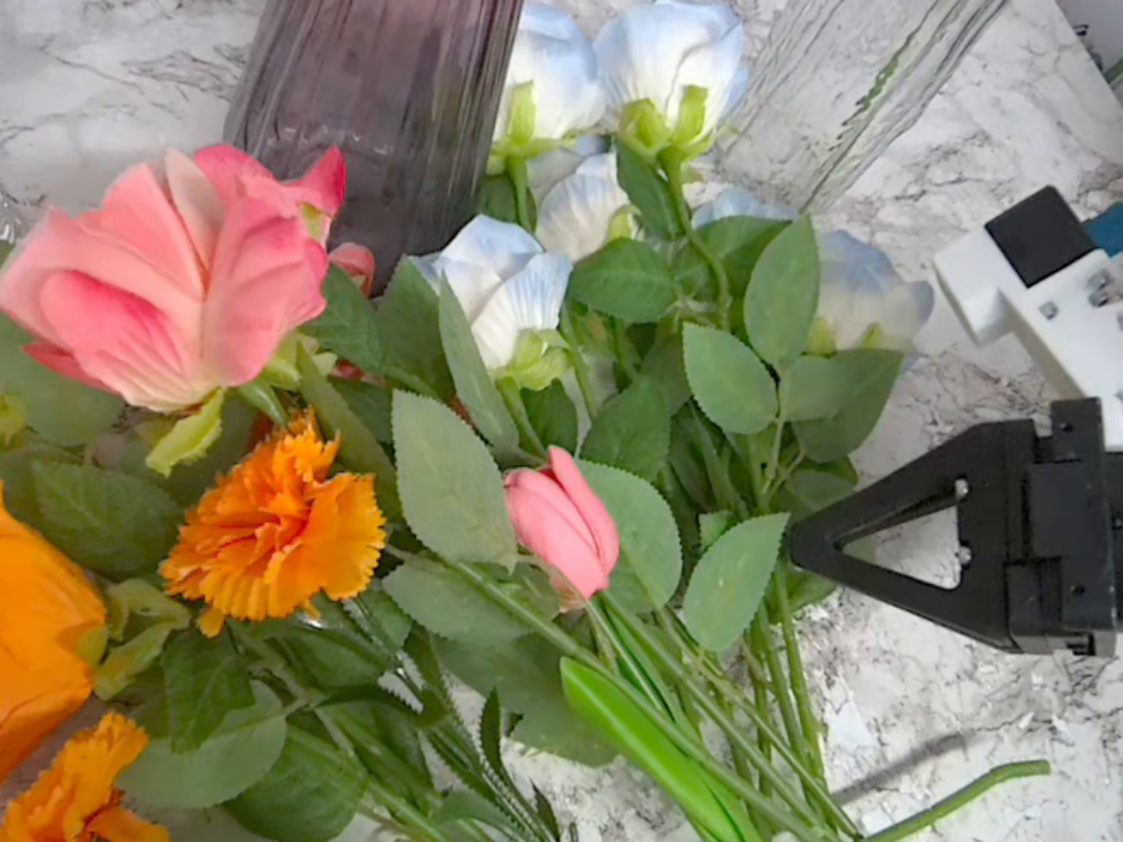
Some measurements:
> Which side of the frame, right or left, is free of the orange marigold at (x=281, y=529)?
right
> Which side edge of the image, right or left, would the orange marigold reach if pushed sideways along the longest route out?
right
